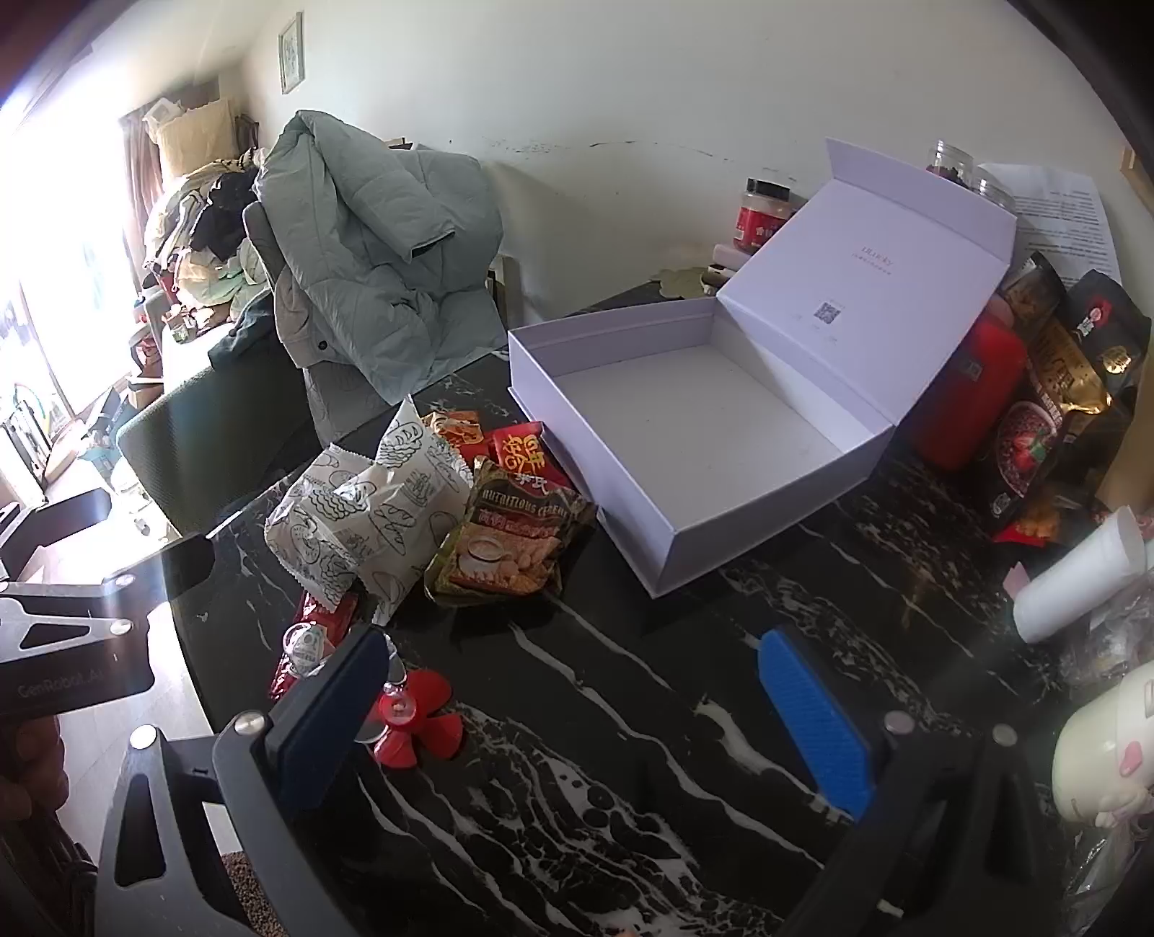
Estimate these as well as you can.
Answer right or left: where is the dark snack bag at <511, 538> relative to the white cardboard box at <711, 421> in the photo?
Left
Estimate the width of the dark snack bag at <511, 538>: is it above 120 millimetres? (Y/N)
N
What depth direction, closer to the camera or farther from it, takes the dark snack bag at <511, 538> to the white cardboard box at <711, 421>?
Farther
